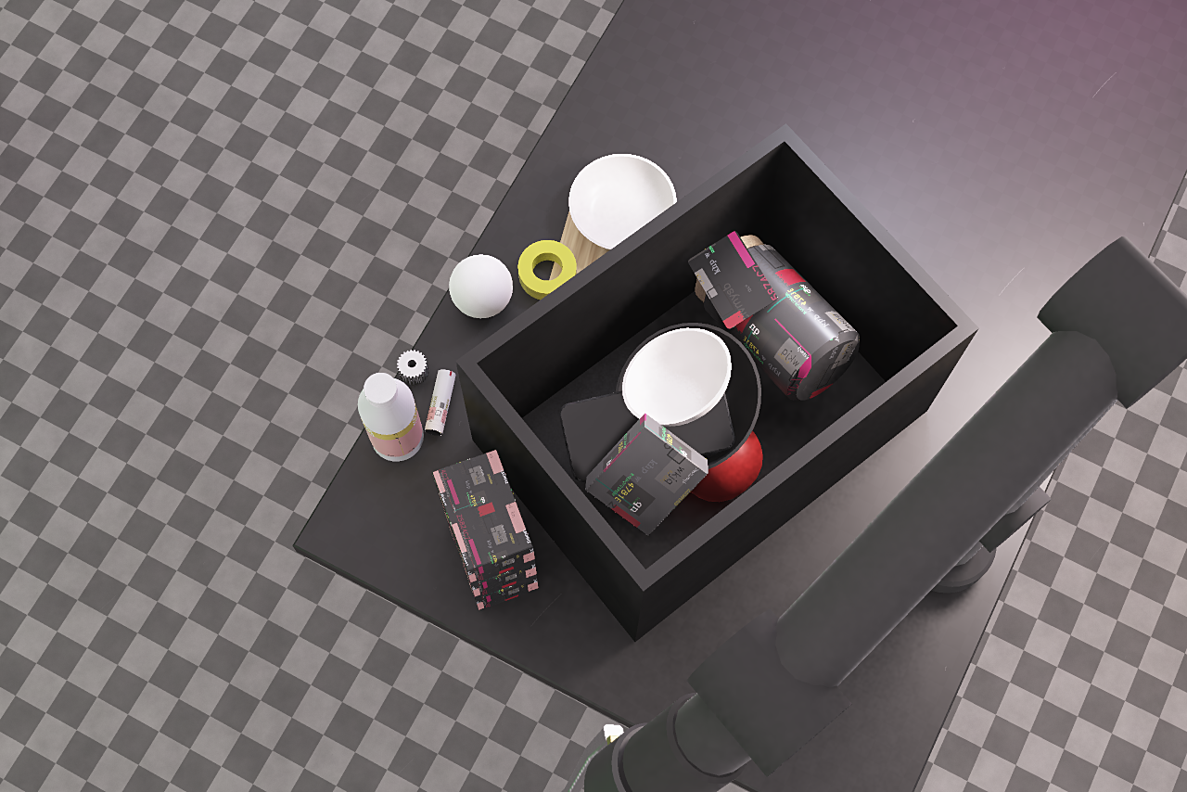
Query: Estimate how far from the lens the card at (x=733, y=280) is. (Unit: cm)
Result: 145
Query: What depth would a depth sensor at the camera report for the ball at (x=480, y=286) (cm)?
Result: 155
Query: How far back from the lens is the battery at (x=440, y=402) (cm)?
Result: 156
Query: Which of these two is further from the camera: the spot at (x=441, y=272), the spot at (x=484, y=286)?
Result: spot at (x=441, y=272)
